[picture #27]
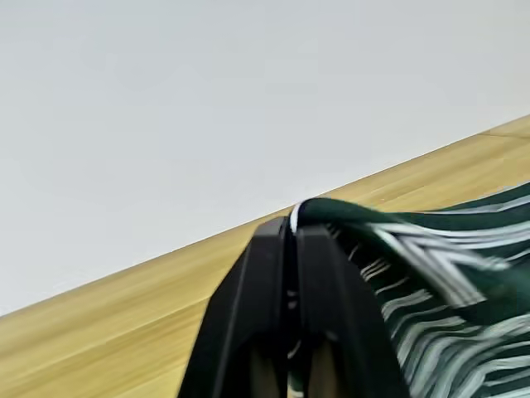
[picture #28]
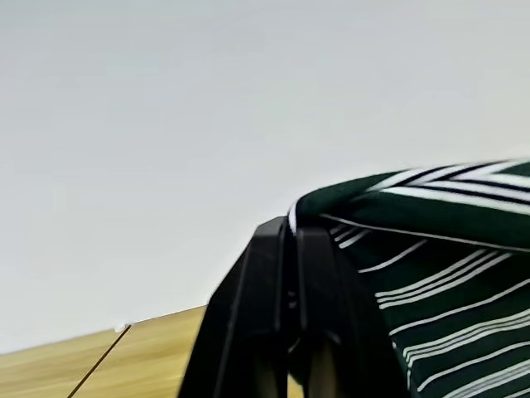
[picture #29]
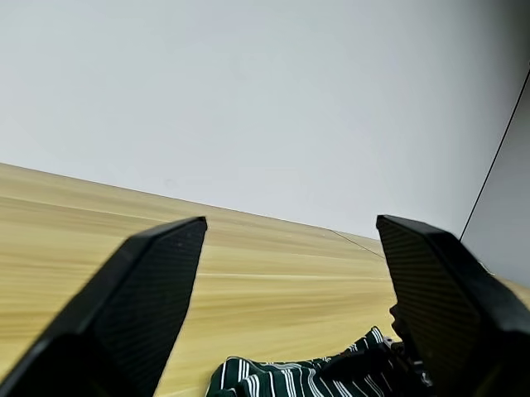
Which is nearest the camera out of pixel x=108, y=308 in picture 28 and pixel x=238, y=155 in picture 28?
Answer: Pixel x=238, y=155 in picture 28.
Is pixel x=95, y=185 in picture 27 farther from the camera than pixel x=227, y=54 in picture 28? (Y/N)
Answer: Y.
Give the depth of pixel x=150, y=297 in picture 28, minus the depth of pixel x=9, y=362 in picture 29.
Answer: 44.3 cm.
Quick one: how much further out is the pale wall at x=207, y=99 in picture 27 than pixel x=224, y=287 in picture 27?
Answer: 47.9 cm.
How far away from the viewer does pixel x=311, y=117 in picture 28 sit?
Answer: 49.0 cm.
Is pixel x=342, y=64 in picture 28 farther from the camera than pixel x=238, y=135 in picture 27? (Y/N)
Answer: N.
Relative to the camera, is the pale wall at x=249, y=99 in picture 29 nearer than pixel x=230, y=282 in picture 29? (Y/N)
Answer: N.
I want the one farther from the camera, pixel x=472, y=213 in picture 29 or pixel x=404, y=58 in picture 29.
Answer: Pixel x=472, y=213 in picture 29.
